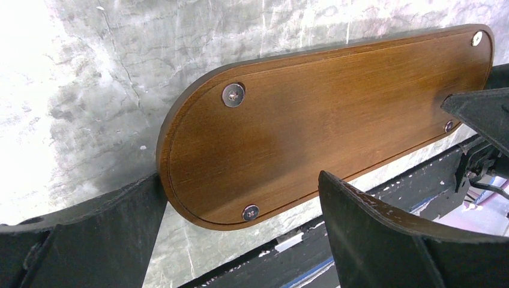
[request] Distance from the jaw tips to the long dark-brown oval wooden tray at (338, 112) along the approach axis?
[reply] 1.7 inches
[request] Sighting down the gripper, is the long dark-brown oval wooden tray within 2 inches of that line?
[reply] nope
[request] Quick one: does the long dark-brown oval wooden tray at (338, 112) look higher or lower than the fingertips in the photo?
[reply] higher
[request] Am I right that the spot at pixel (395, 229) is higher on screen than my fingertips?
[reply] nope
